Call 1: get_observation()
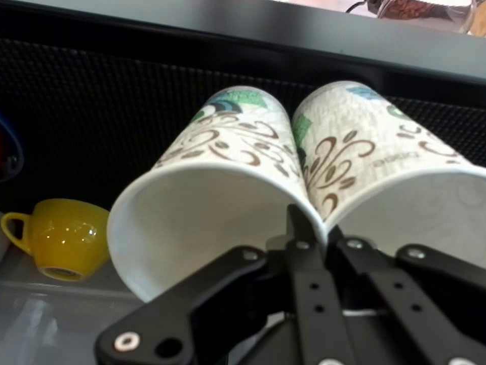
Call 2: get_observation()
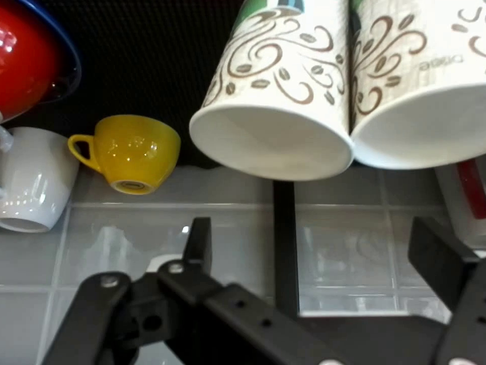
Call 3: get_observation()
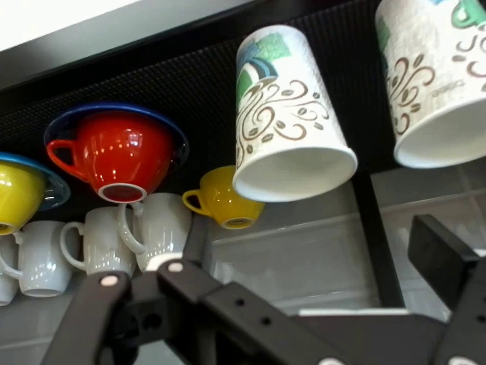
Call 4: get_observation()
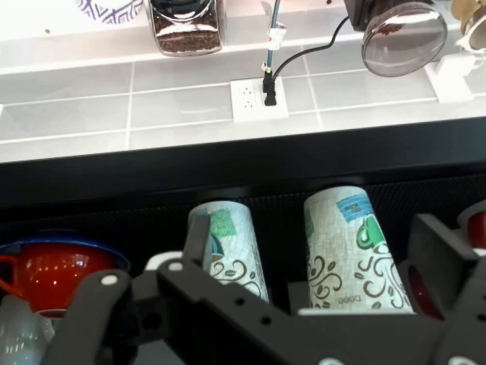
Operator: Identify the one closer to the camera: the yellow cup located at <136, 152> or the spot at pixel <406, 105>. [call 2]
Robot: The spot at pixel <406, 105>.
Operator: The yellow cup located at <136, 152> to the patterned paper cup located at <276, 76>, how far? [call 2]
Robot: 24.7 cm.
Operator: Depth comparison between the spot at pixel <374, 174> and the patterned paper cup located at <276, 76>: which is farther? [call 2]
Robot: The spot at pixel <374, 174>.
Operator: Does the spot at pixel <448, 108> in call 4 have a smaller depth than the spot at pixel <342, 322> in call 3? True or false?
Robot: False.
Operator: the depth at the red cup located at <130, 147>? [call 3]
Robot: 33.5 cm.
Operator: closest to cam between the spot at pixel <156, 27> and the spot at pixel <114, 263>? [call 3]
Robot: The spot at pixel <156, 27>.
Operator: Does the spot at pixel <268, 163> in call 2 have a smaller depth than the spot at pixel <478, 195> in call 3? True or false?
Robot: True.
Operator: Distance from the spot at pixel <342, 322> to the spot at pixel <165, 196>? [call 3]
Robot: 44.6 cm.
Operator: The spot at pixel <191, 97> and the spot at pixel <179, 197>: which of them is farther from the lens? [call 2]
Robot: The spot at pixel <179, 197>.
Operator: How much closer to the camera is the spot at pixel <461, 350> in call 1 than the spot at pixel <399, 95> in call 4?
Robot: 75.0 cm.
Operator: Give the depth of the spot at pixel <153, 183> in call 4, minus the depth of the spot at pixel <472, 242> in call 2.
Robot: -7.3 cm.
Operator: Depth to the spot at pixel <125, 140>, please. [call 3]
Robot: 33.3 cm.
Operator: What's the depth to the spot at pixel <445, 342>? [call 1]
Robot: 7.4 cm.
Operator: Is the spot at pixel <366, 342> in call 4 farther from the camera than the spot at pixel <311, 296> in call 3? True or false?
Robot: False.
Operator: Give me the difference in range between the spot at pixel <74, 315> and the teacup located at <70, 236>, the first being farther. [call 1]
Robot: 6.7 cm.
